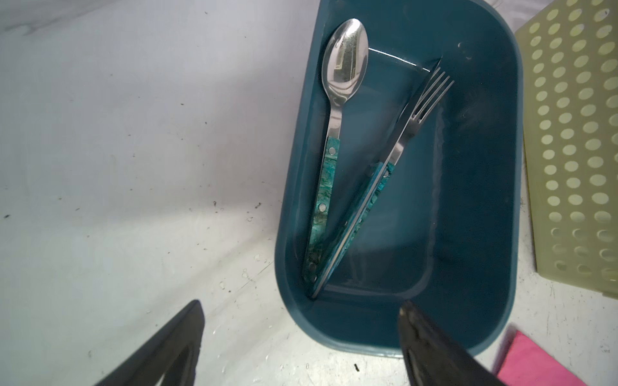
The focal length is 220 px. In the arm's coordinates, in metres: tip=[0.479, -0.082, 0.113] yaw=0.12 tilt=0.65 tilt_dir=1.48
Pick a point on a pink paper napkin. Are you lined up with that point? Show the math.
Pink paper napkin: pixel (529, 366)
Spot straight below the gripper: (293, 297)
Gap right in the image ≈ 0.243 m
Gap up in the image ≈ -0.089 m
Image right, in the arm's axes = (cos(yaw), sin(yaw)) = (cos(0.12), sin(0.12)) = (0.993, 0.120)
Image up, in the arm's axes = (-sin(yaw), cos(yaw)) = (-0.120, 0.993)
Move = gap right × image right + gap up × image up = 0.243 × (0.993, 0.120) + (-0.089) × (-0.120, 0.993) = (0.252, -0.059) m
Target = tip + move = (0.479, -0.082) + (0.252, -0.059) = (0.731, -0.141) m
Distance to move = √(0.252² + (-0.059)²) = 0.259 m
Lined up (within 0.02 m)? 0.259 ≥ 0.02, so no
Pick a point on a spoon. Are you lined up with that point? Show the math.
Spoon: pixel (346, 52)
Spot straight below the gripper: (293, 297)
Gap right in the image ≈ 0.050 m
Gap up in the image ≈ 0.177 m
Image right, in the arm's axes = (cos(yaw), sin(yaw)) = (cos(0.12), sin(0.12)) = (0.993, 0.120)
Image up, in the arm's axes = (-sin(yaw), cos(yaw)) = (-0.120, 0.993)
Move = gap right × image right + gap up × image up = 0.050 × (0.993, 0.120) + 0.177 × (-0.120, 0.993) = (0.028, 0.182) m
Target = tip + move = (0.479, -0.082) + (0.028, 0.182) = (0.507, 0.100) m
Distance to move = √(0.028² + 0.182²) = 0.184 m
Lined up (within 0.02 m)? 0.184 ≥ 0.02, so no
